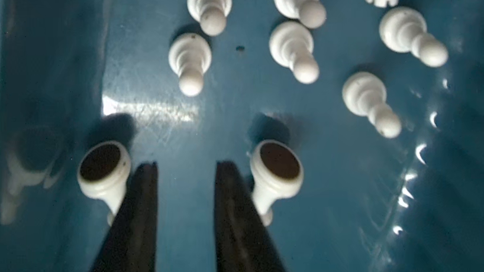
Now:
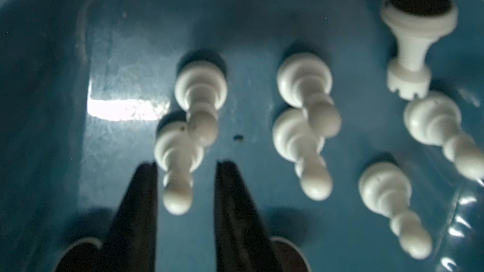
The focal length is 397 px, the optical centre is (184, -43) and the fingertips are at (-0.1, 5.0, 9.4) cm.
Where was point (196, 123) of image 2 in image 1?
[208, 19]
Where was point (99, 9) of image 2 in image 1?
out of view
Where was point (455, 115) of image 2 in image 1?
[421, 24]
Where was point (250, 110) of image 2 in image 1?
[250, 24]
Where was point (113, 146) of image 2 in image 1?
[133, 55]
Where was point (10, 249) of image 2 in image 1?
[41, 144]
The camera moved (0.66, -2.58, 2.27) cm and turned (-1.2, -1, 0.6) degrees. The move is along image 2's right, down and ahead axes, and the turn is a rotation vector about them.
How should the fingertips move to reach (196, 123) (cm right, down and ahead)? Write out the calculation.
Same point in image 1: (208, 19)
Lens distortion: small
Corrected for the turn = (208, 19) rotated by (1.2, 1, -0.6) degrees = (215, 10)
Parallax in y = 10 − 123 = -113 px
Pixels from centre = 10 − (-43) = 53 px
Depth = (focal length × move down − pixels from centre × move ahead) ÷ parallax = (397 × (-2.58) − 53 × 2.27) ÷ (-113) = (-1024.26 − 120.31) ÷ (-113) = -1144.57 ÷ (-113) = 10.1 cm
Right of the camera ≈ 0.3 cm
Down from the camera ≈ 3.9 cm
Offset = (right, down, depth) − fingertips = (0.3, 3.9, 10.1) − (-0.1, 5.0, 9.4) = (0.4, -1.1, 0.7) cm
If I closed now, would that point be between the fingertips? maybe
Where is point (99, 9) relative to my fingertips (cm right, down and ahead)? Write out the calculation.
Same point in image 1: out of view, so can't triangulate
Depth ≈ 11.6 cm
Right of the camera = (x − centre x) × depth ÷ focal length = (99 − 184) × 11.6 ÷ 397 = -2.5 cm
Down from the camera = (y − centre y) × depth ÷ focal length = (9 − (-43)) × 11.6 ÷ 397 = 1.5 cm
Offset = (right, down, depth) − fingertips = (-2.5, 1.5, 11.6) − (-0.1, 5.0, 9.4) = (-2.4, -3.5, 2.2) cm
If I closed now, would that point be between the fingertips? no
